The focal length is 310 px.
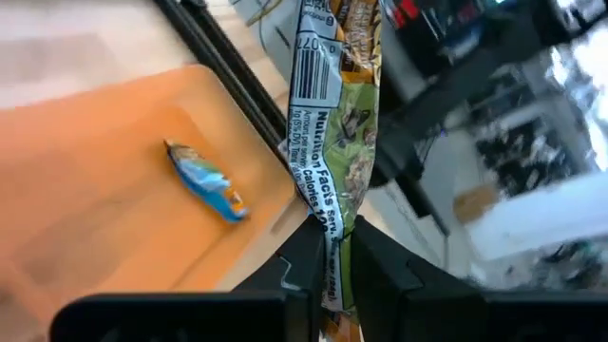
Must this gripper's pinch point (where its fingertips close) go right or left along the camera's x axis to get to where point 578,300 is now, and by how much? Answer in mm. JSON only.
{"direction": "right", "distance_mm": 21}

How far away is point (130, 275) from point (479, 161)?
4.222 metres

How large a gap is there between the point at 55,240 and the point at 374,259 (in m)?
0.270

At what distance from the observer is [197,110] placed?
1.284 feet

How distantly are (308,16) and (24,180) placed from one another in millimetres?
276

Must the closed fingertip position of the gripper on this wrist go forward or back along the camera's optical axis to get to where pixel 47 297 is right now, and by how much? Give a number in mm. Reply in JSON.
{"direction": "forward", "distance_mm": 111}

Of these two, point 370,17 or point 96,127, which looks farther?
point 96,127

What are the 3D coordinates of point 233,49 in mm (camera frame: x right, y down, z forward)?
(-118, -200, 493)

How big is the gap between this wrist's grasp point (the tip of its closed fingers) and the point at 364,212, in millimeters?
515

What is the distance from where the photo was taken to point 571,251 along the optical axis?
3330 mm

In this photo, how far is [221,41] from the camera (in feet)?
1.577

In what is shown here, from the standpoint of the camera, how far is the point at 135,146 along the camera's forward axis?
31.7cm

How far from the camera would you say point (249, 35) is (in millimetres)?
564

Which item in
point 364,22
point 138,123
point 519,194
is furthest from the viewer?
point 519,194

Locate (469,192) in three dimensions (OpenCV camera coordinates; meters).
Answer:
(2.058, 0.230, 3.862)

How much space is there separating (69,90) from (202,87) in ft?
0.439

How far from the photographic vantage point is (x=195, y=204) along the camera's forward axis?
341 millimetres

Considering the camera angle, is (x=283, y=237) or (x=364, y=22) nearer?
(x=364, y=22)

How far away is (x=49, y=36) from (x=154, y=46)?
0.370 ft

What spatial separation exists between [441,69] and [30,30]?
927 mm

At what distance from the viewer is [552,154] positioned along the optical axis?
3448 millimetres

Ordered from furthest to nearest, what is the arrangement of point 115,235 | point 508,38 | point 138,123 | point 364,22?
point 508,38
point 138,123
point 115,235
point 364,22

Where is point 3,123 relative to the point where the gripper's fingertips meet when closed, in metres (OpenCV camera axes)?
(-0.211, -0.053, 0.092)

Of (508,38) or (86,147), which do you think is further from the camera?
(508,38)

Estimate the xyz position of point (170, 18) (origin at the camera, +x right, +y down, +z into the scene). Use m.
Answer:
(-0.193, -0.221, 0.432)

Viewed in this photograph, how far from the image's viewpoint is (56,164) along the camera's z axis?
259mm

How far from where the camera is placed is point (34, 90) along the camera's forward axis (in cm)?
27.1
